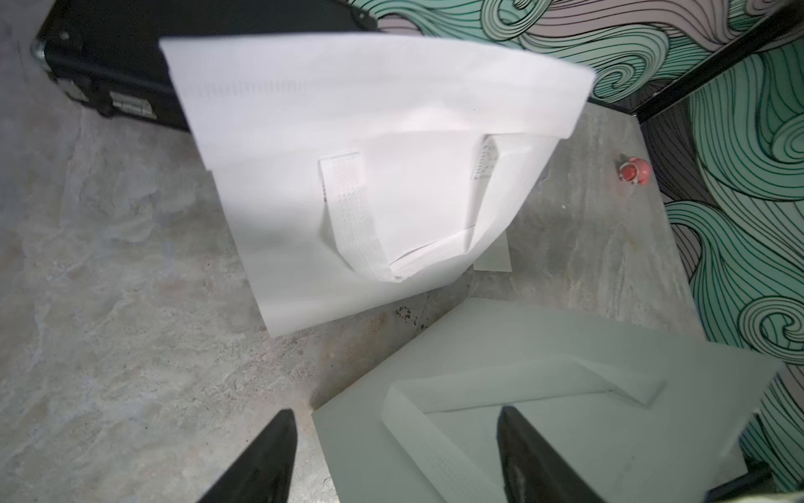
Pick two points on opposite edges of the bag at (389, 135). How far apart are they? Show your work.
Actual span ≈ 22.3 cm
Edge pixels: (217, 189), (593, 73)
Span in pixels = √((593 - 217)² + (189 - 73)²) = 393 px
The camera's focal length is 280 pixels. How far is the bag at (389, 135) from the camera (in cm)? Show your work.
Distance from the camera = focal length × actual span / span in pixels = 280 × 22.3 / 393 = 15.9 cm
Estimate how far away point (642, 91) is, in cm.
65.5
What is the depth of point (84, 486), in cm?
22.8
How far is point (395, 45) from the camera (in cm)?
12.8
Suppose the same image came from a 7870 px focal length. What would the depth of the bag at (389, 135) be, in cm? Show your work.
Distance from the camera = focal length × actual span / span in pixels = 7870 × 22.3 / 393 = 446.6 cm
